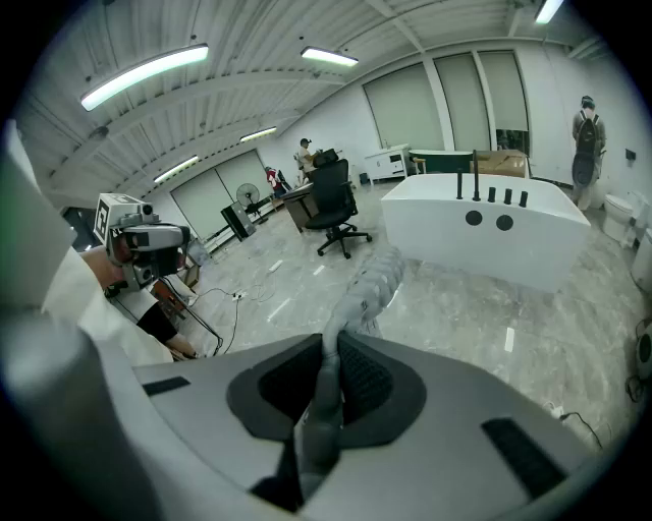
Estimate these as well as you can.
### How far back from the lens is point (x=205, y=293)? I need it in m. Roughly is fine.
2.4 meters

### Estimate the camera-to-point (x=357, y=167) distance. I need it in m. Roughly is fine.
4.0 meters

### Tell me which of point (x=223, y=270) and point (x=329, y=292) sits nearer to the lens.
Point (x=329, y=292)

